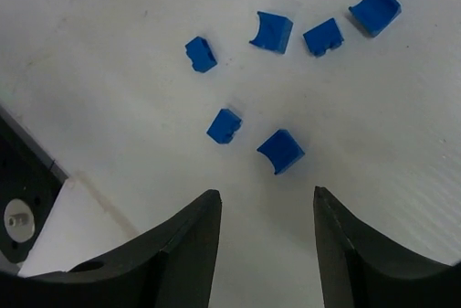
- Would a gripper entering from the right border of the photo reach the tiny dark blue lego at pixel (375, 12) sooner than one entering from the left border?
= yes
- Suppose the picture is shown in a mirror. Does the tiny dark blue lego at pixel (375, 12) then appear on the right?
= no
- With only rightward moves allowed in the camera's view, which of the tiny blue brick at pixel (282, 151) or the small blue brick at pixel (199, 51) should be moved to close the gap between them?
= the small blue brick
- If the robot visits the tiny blue brick at pixel (282, 151) first and then the small blue brick at pixel (199, 51), which way does it travel between them, right or left?
= left
